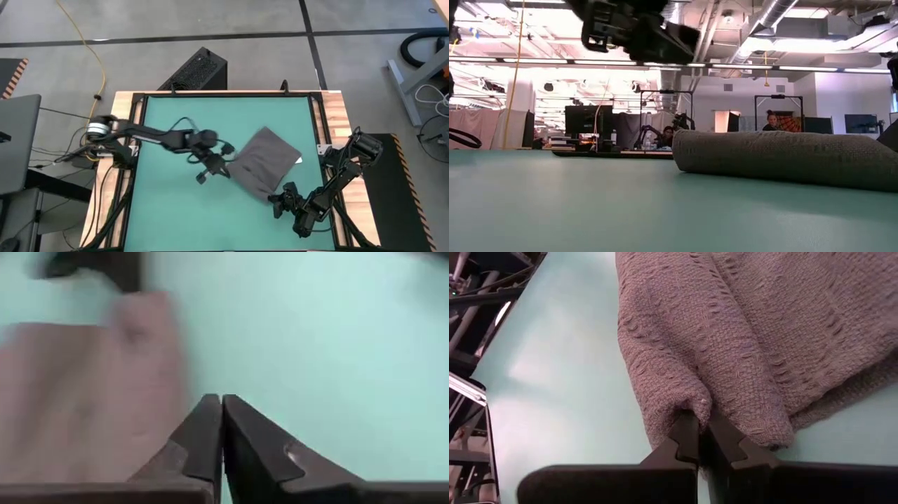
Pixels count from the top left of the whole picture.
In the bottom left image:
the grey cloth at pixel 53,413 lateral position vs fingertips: 113 mm left
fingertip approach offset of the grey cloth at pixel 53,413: 141 mm
